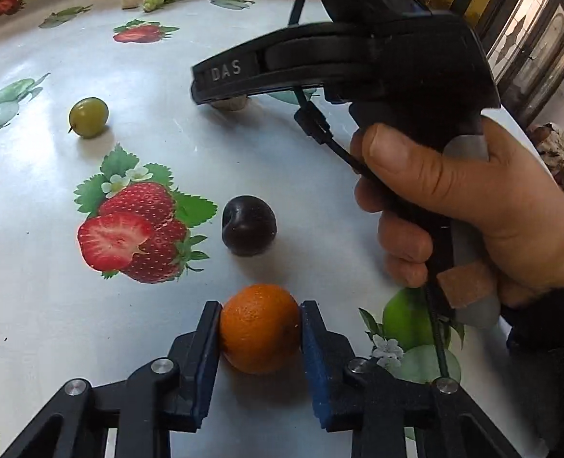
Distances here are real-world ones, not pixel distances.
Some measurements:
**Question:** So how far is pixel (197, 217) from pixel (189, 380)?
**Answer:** Going straight from pixel (197, 217) to pixel (189, 380) covers 95 millimetres.

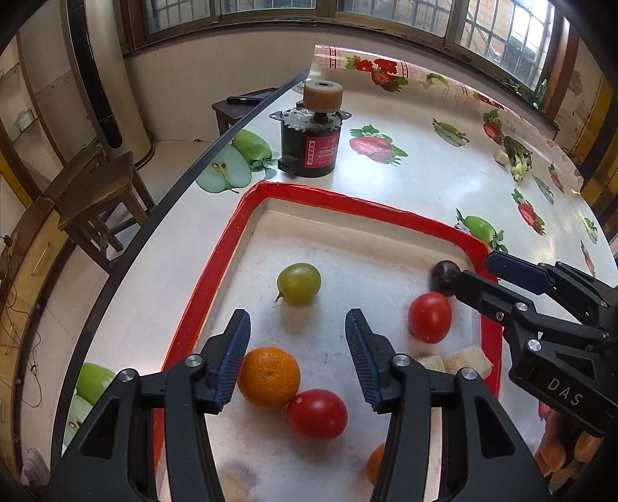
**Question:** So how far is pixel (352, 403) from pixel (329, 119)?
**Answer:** Going straight from pixel (352, 403) to pixel (329, 119) covers 227 millimetres.

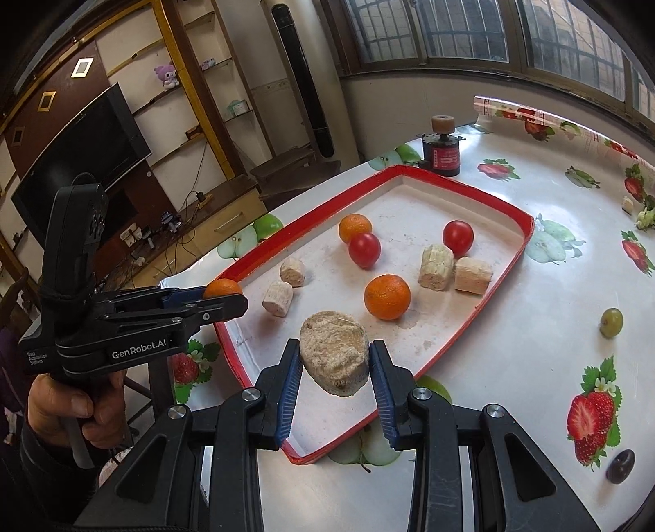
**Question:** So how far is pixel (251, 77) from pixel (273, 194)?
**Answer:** Going straight from pixel (251, 77) to pixel (273, 194) covers 1326 millimetres.

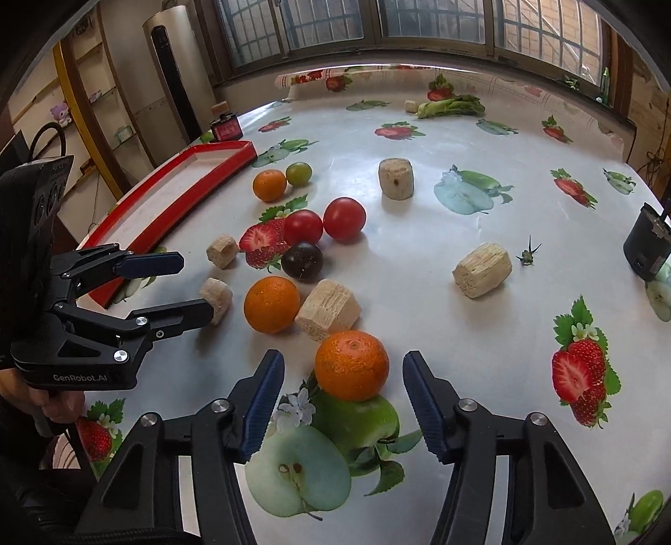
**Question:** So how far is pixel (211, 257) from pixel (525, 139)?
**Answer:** Going straight from pixel (211, 257) to pixel (525, 139) covers 488 millimetres.

